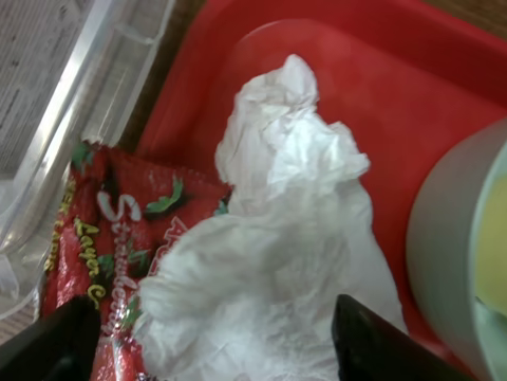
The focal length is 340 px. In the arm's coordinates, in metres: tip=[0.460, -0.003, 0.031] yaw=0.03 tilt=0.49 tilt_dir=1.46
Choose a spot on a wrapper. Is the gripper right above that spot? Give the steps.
Wrapper: at (120, 221)
Spot straight below the gripper: (210, 302)
Offset right in the image ≈ -0.029 m
Offset up in the image ≈ 0.024 m
Image right, in the arm's axes = (cos(yaw), sin(yaw)) = (cos(0.03), sin(0.03)) = (1.000, 0.030)
Image up, in the arm's axes = (-sin(yaw), cos(yaw)) = (-0.030, 1.000)
Move = offset right × image right + offset up × image up = -0.029 × (1.000, 0.030) + 0.024 × (-0.030, 1.000) = (-0.030, 0.023) m
New position = tip + move = (0.460, -0.003) + (-0.030, 0.023) = (0.430, 0.020) m
Distance to move = √((-0.030)² + 0.023²) = 0.038 m
Lined up (within 0.02 m)? 0.038 ≥ 0.02, so no
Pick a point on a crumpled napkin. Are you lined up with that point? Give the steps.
Crumpled napkin: at (279, 212)
Spot straight below the gripper: (210, 302)
Offset right in the image ≈ 0.020 m
Offset up in the image ≈ 0.027 m
Image right, in the arm's axes = (cos(yaw), sin(yaw)) = (cos(0.03), sin(0.03)) = (1.000, 0.030)
Image up, in the arm's axes = (-sin(yaw), cos(yaw)) = (-0.030, 1.000)
Move = offset right × image right + offset up × image up = 0.020 × (1.000, 0.030) + 0.027 × (-0.030, 1.000) = (0.019, 0.028) m
New position = tip + move = (0.460, -0.003) + (0.019, 0.028) = (0.479, 0.025) m
Distance to move = √(0.019² + 0.028²) = 0.034 m
Lined up (within 0.02 m)? 0.034 ≥ 0.02, so no
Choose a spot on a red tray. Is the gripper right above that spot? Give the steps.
Red tray: at (406, 73)
Spot straight below the gripper: (210, 302)
Offset right in the image ≈ 0.082 m
Offset up in the image ≈ 0.085 m
Image right, in the arm's axes = (cos(yaw), sin(yaw)) = (cos(0.03), sin(0.03)) = (1.000, 0.030)
Image up, in the arm's axes = (-sin(yaw), cos(yaw)) = (-0.030, 1.000)
Move = offset right × image right + offset up × image up = 0.082 × (1.000, 0.030) + 0.085 × (-0.030, 1.000) = (0.079, 0.087) m
New position = tip + move = (0.460, -0.003) + (0.079, 0.087) = (0.539, 0.084) m
Distance to move = √(0.079² + 0.087²) = 0.118 m
Lined up (within 0.02 m)? 0.118 ≥ 0.02, so no
